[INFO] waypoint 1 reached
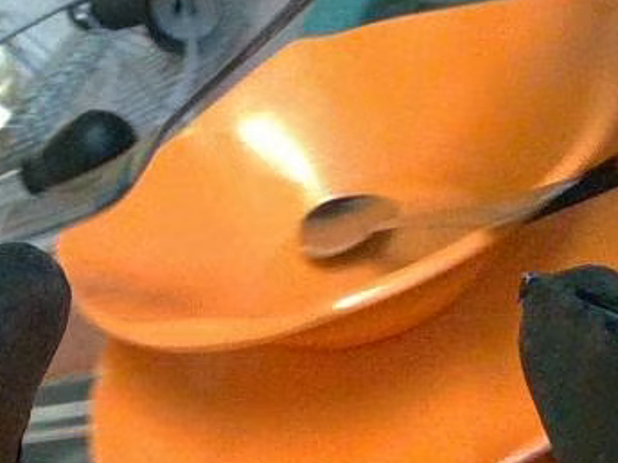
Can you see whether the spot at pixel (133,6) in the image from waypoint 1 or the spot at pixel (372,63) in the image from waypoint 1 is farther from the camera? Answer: spot at pixel (133,6) in the image from waypoint 1
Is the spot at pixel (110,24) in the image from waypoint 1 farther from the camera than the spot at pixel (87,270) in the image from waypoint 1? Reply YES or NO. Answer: YES
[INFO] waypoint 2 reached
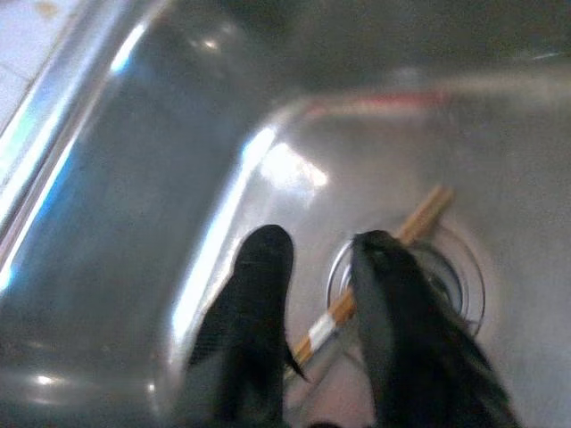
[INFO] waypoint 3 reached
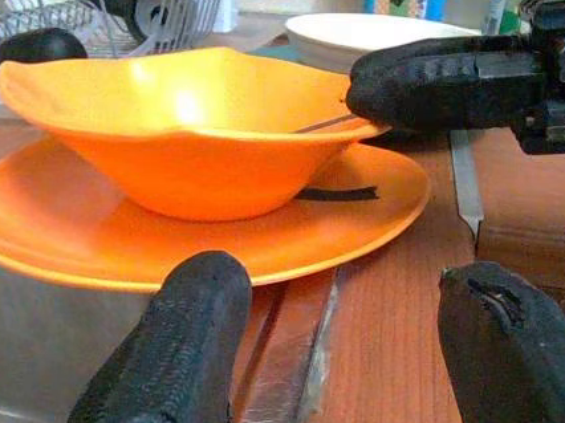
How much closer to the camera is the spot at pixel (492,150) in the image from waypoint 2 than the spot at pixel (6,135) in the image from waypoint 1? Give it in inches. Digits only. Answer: 10.5
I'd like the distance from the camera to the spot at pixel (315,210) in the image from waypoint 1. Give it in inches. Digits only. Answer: 11.7
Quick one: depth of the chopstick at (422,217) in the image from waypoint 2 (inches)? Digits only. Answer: 9.2
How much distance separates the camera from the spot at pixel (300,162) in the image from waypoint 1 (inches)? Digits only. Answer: 12.2
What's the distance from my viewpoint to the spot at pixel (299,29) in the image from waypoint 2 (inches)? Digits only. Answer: 10.0
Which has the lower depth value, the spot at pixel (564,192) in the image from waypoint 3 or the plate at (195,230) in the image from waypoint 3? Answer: plate at (195,230) in the image from waypoint 3
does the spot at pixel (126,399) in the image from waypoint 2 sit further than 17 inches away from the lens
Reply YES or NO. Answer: NO
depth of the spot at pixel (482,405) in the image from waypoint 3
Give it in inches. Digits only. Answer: 3.1
